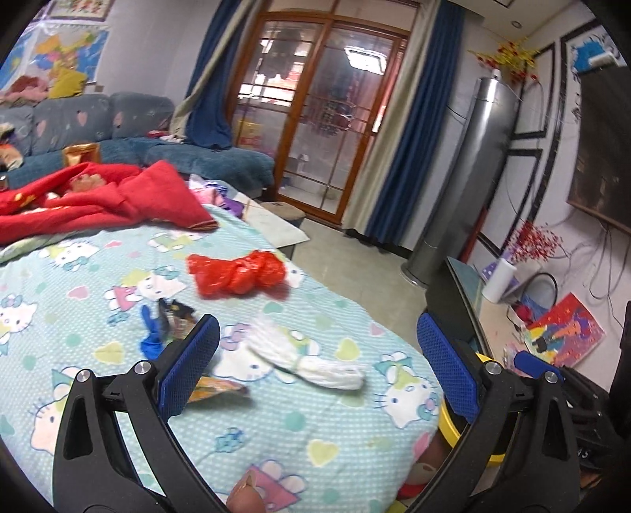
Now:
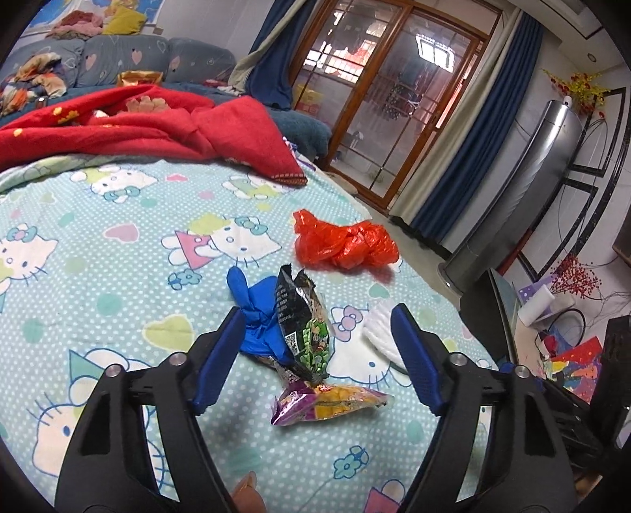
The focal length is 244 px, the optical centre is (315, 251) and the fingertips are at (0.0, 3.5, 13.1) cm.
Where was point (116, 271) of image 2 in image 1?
[76, 319]
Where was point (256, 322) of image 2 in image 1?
[155, 339]
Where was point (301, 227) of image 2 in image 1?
[191, 268]
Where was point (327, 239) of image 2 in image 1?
[216, 273]
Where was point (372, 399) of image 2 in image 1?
[227, 386]
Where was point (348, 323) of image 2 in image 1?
[237, 336]
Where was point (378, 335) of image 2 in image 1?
[255, 342]
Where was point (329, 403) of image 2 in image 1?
[196, 389]
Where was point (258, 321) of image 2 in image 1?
[158, 339]
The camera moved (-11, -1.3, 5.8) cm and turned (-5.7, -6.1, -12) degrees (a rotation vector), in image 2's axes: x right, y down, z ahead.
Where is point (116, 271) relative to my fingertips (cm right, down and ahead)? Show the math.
Match in image 1: (76, 319)
Lens distortion: too large to triangulate
Depth: about 14.6 cm
Right of the camera: about -16.0 cm
Down from the camera: about 1.6 cm
From the fingertips = (right, down, depth) - fingertips = (-16.0, 1.6, 14.6) - (0.0, 3.5, 13.1) = (-16.0, -1.9, 1.5) cm
Between the fingers? no
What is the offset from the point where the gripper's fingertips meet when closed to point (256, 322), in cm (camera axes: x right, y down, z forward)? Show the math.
Match in image 1: (155, 339)
Lens distortion: too large to triangulate
Depth: about 15.8 cm
Right of the camera: about -4.0 cm
Down from the camera: about 4.8 cm
From the fingertips = (right, down, depth) - fingertips = (-4.0, 4.8, 15.8) - (0.0, 3.5, 13.1) = (-4.0, 1.3, 2.7) cm
Between the fingers? no
